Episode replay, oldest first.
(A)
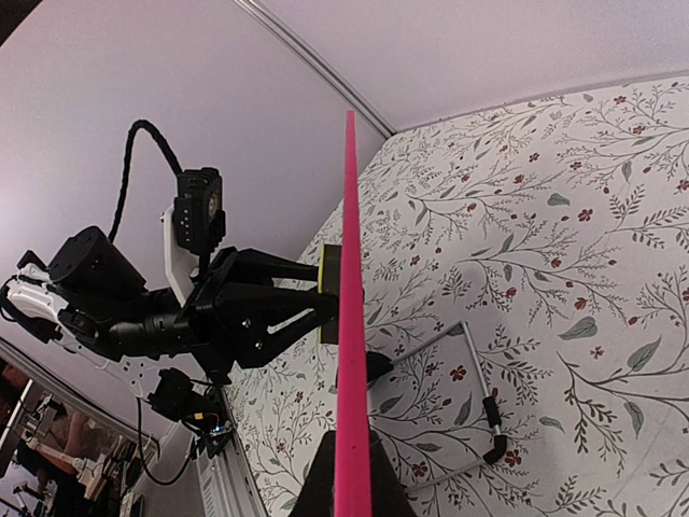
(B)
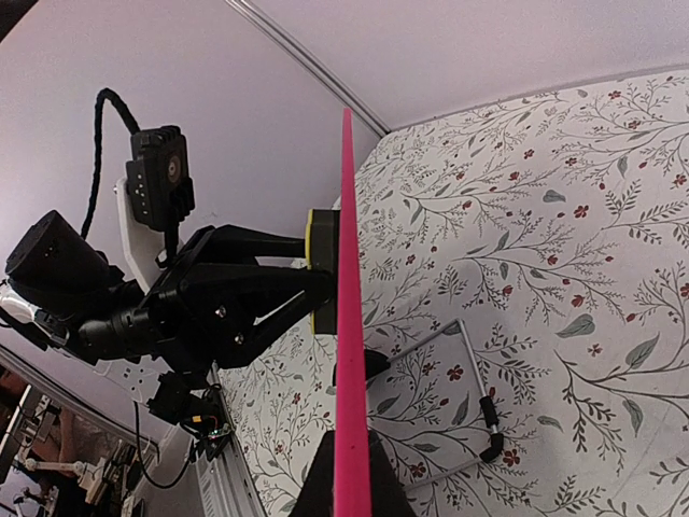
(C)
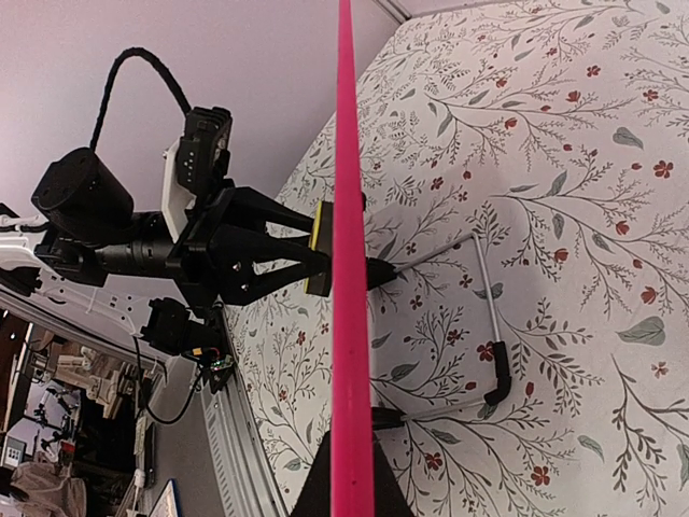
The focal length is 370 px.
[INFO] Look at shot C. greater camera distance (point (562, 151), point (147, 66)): point (147, 66)
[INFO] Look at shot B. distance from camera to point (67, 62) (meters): 0.575
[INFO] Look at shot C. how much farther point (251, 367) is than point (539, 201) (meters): 0.239
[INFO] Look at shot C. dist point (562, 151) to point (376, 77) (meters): 0.450
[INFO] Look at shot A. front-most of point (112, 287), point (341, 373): point (341, 373)
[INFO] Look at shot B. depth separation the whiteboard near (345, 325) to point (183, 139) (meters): 0.097
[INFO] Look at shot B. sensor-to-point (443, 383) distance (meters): 0.325
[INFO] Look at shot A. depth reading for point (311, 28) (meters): 0.731
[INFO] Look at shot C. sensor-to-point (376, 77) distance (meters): 0.634
